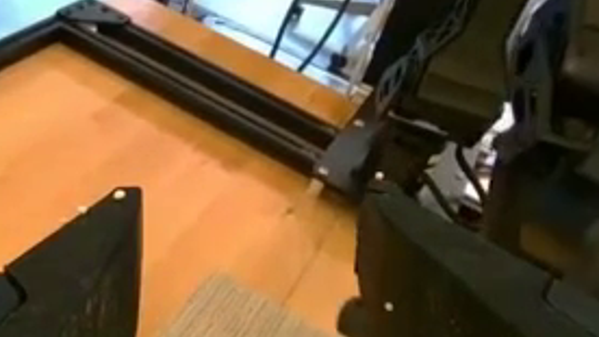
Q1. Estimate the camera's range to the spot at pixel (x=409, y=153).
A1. ~0.645 m.

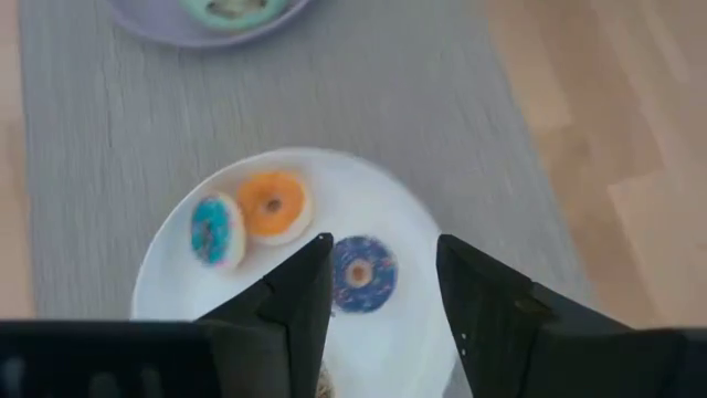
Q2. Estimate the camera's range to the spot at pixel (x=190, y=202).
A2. ~0.228 m.

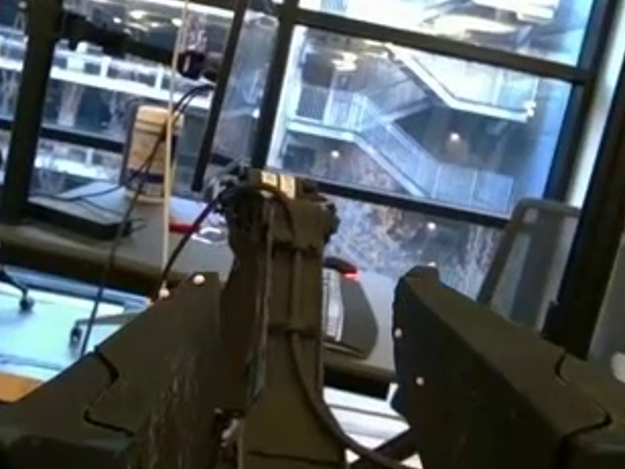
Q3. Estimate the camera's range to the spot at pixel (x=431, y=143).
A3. ~3.669 m.

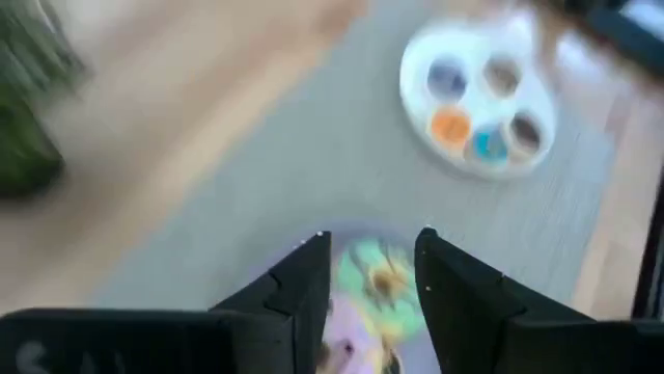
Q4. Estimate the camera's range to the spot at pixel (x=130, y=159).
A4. ~0.271 m.

